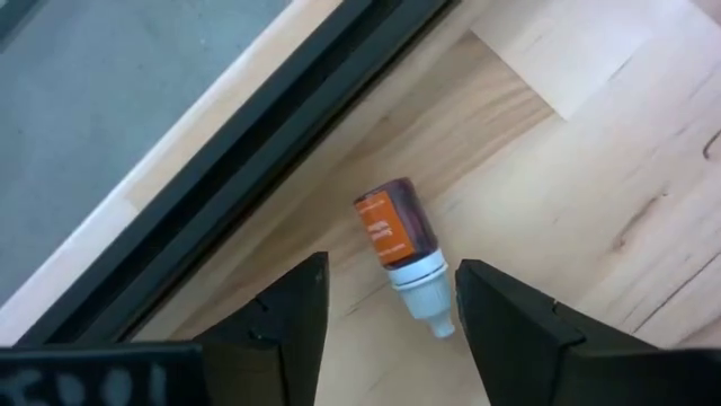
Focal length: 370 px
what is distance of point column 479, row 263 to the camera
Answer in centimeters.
9.9 cm.
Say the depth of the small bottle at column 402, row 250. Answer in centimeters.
10.5 cm.
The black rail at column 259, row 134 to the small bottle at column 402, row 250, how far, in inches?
2.1 in.
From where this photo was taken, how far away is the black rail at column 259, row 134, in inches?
4.2 in.
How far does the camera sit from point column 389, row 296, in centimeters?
12.0 cm.
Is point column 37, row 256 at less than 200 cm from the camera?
Yes.
